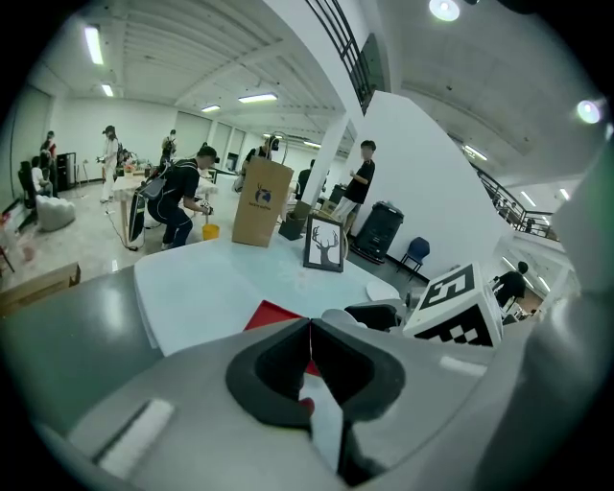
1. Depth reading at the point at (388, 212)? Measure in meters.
around 2.23 m
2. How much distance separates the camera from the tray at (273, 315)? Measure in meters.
around 0.27 m
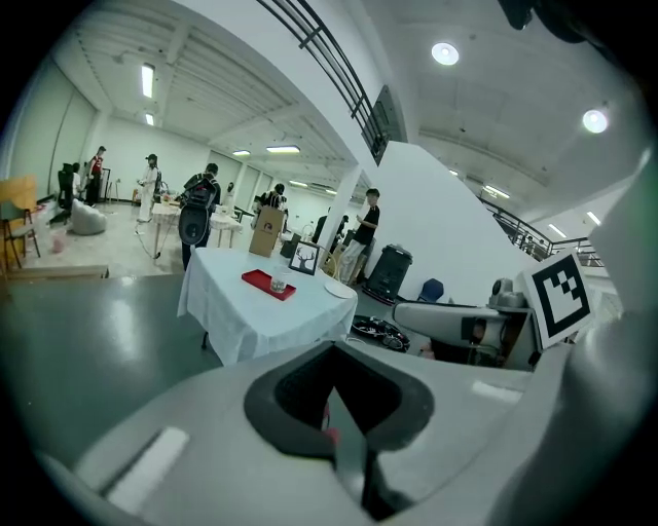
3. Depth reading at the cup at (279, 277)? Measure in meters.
around 0.52 m
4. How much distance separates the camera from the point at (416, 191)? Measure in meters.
around 2.95 m
